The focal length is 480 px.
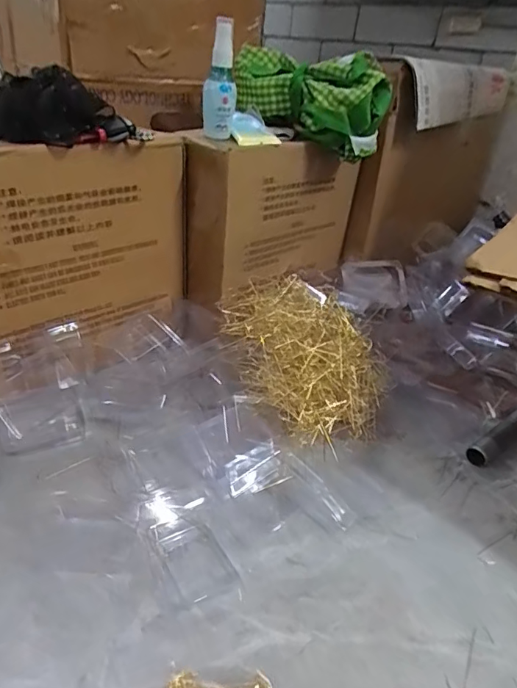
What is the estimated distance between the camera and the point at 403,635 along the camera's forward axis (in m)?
0.360

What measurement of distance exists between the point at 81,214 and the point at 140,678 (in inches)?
17.23

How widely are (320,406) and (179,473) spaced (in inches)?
6.51

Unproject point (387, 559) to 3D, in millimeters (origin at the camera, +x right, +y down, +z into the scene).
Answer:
(114, 191, 417)

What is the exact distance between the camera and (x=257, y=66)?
668mm

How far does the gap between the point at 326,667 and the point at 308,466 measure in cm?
18.9

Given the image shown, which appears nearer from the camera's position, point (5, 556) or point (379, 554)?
point (5, 556)

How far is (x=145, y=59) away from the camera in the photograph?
715 millimetres

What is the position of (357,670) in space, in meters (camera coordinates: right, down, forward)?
(0.071, 0.236, 0.336)

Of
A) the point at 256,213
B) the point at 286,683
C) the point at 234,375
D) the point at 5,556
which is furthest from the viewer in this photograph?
the point at 256,213

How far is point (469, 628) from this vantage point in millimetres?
371

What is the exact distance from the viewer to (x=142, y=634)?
34.3 cm

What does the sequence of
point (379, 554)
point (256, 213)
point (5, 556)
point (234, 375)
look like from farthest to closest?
point (256, 213), point (234, 375), point (379, 554), point (5, 556)

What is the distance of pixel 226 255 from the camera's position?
0.613 metres

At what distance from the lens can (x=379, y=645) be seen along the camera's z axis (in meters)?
0.352

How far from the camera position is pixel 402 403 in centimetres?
60.7

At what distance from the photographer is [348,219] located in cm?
77.9

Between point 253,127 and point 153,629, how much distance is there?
56.8cm

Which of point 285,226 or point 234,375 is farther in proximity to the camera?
point 285,226

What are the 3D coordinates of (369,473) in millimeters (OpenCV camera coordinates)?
(117, 138, 502)

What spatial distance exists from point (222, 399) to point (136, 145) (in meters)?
0.293

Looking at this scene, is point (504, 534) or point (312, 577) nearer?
point (312, 577)

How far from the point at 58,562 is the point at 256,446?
0.207m
